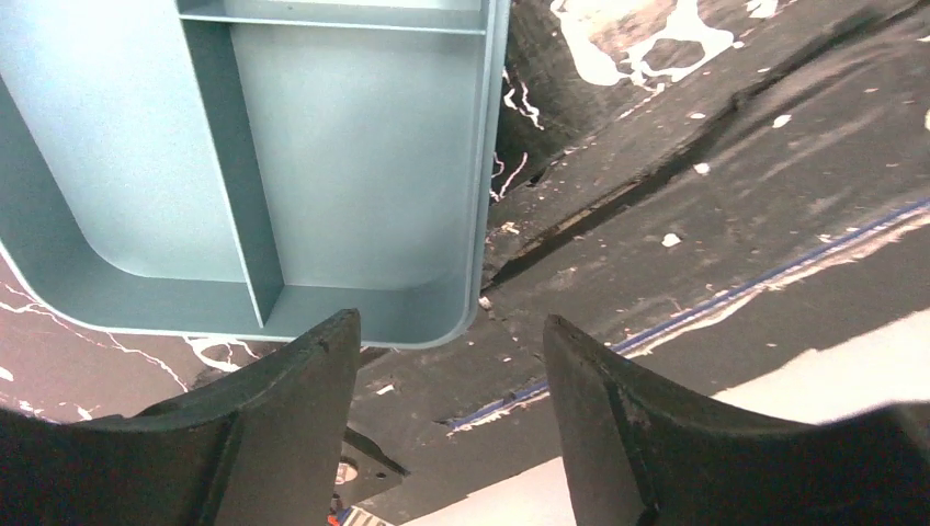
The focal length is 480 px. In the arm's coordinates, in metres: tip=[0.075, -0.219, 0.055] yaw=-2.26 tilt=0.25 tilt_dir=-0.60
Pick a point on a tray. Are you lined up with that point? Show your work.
Tray: pixel (247, 141)
Spot straight below the gripper: (452, 253)
Gap right in the image ≈ -0.066 m
Gap up in the image ≈ 0.045 m
Image right, in the arm's axes = (cos(yaw), sin(yaw)) = (cos(-2.26), sin(-2.26)) = (-0.636, -0.772)
Image up, in the arm's axes = (-sin(yaw), cos(yaw)) = (0.772, -0.636)
Move = gap right × image right + gap up × image up = -0.066 × (-0.636, -0.772) + 0.045 × (0.772, -0.636) = (0.077, 0.022) m
Goal = tip + move = (0.075, -0.219) + (0.077, 0.022) = (0.152, -0.197) m
Length of the move = √(0.077² + 0.022²) = 0.080 m
Lined up (within 0.02 m)? 0.080 ≥ 0.02, so no
